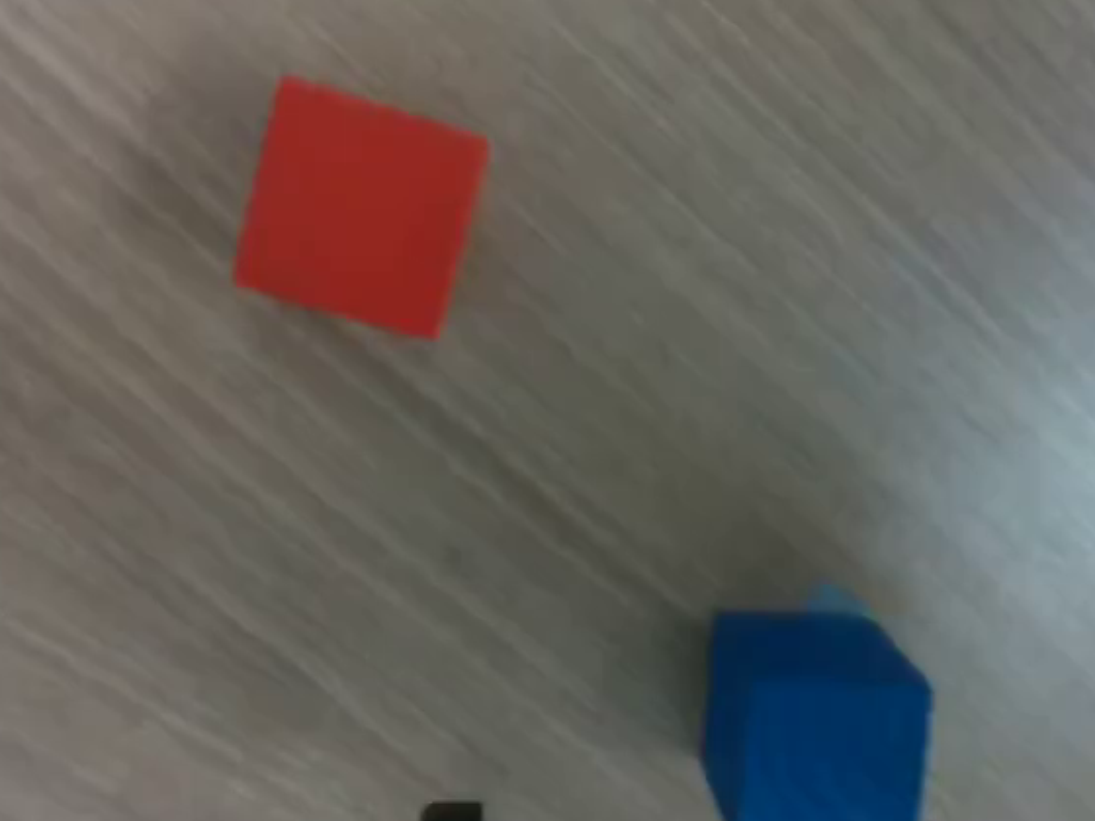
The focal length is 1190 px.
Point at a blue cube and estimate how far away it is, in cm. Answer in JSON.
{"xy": [818, 704], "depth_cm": 15.9}
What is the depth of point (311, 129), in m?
0.140
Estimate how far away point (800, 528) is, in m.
0.182
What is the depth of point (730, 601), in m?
0.183
